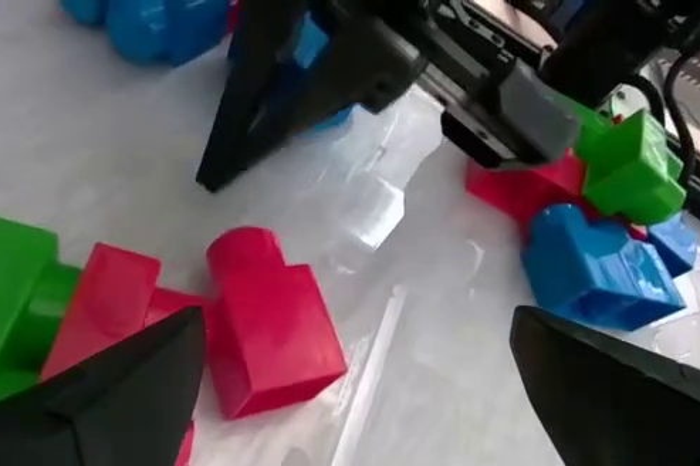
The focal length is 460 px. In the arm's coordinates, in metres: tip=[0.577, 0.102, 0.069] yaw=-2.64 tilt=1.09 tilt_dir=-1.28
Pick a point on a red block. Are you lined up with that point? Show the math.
Red block: pixel (266, 320)
Going straight down, the gripper lands at: (305, 392)
Gap right in the picture ≈ -0.015 m
Gap up in the picture ≈ 0.017 m
Picture right, in the arm's axes = (cos(yaw), sin(yaw)) = (cos(-2.64), sin(-2.64)) = (-0.877, -0.481)
Picture up, in the arm's axes = (-sin(yaw), cos(yaw)) = (0.481, -0.877)
Move = gap right × picture right + gap up × picture up = -0.015 × (-0.877, -0.481) + 0.017 × (0.481, -0.877) = (0.021, -0.008) m
Goal = tip + move = (0.577, 0.102) + (0.021, -0.008) = (0.598, 0.094) m
Distance to move = √(0.021² + (-0.008)²) = 0.022 m
Lined up (within 0.02 m)? 0.022 ≥ 0.02, so no
